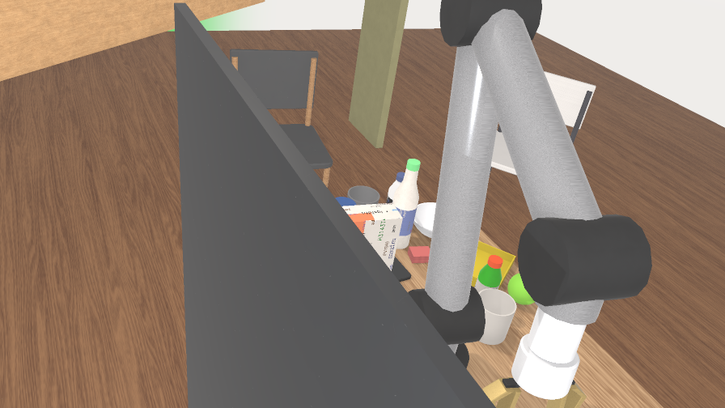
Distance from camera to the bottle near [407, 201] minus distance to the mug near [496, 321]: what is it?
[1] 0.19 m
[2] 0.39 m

1

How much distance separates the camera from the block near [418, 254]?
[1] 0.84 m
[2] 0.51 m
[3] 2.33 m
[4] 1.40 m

4

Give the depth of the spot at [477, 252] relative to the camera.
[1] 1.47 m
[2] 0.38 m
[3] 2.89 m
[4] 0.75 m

1

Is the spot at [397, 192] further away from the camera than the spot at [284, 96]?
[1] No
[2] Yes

1

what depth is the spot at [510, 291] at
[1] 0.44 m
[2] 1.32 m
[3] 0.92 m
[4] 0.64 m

2

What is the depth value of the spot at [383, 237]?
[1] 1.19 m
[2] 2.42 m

1

